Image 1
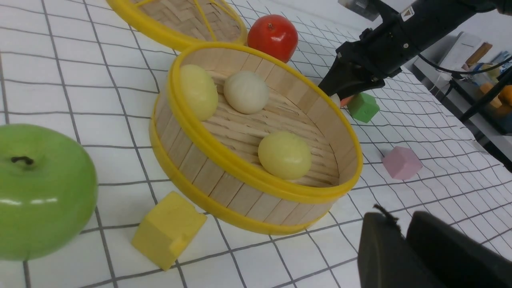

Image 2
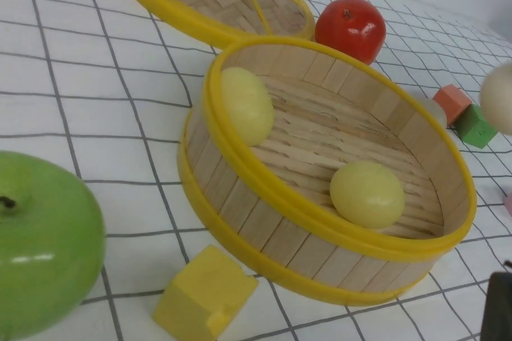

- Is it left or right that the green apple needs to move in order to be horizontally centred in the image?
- Right
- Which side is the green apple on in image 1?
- Left
